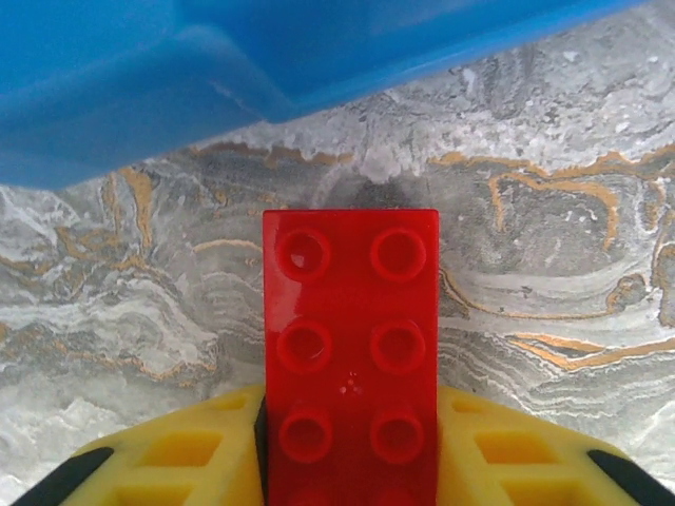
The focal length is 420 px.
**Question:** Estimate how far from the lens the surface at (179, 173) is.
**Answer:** 0.093 m

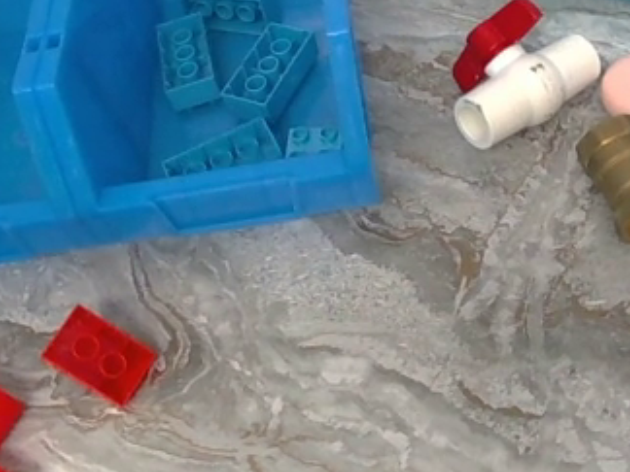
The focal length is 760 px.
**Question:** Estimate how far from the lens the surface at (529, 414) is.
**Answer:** 0.343 m

